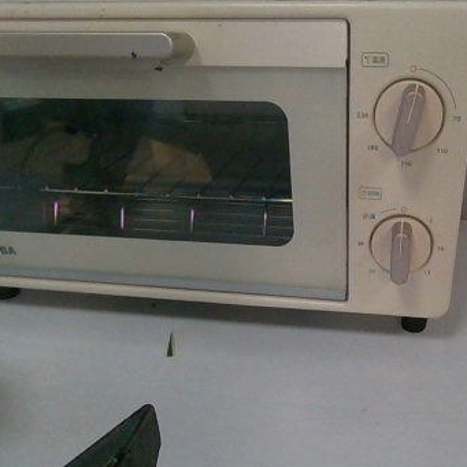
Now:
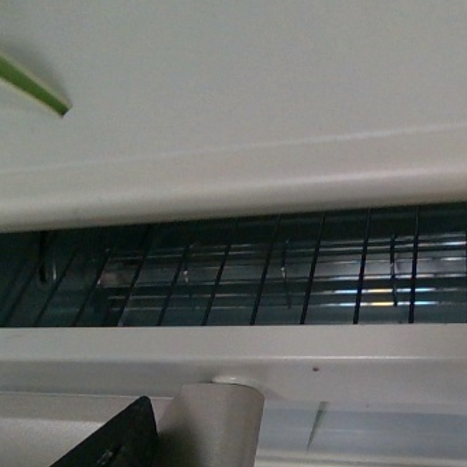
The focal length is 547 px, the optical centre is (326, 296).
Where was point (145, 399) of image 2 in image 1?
on the gripper
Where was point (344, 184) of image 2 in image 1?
[225, 5]
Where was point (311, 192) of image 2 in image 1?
[212, 8]
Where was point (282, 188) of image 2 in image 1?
[200, 5]
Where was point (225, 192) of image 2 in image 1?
[176, 4]
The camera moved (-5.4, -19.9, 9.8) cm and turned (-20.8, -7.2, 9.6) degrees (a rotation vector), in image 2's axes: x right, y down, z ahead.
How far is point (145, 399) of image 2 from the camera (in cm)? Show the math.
Match in image 1: it moves with the camera, so can't triangulate
Depth ≈ 9.4 cm
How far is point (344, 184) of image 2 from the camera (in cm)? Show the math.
Match in image 1: (225, 5)
Lens distortion: small
Corrected for the turn = (225, 5) rotated by (20.8, 7.2, -9.6) degrees = (194, -289)
Disparity in y = -289 - 184 = -473 px
Pixels from centre = -289 - 296 = -585 px
Depth = (focal length × move down - pixels from centre × move ahead) / disparity = (547 × (-19.9) - (-585) × 9.8) / (-473) = (-10885.3 - (-5733)) / (-473) = -5152.3 / (-473) = 10.9 cm
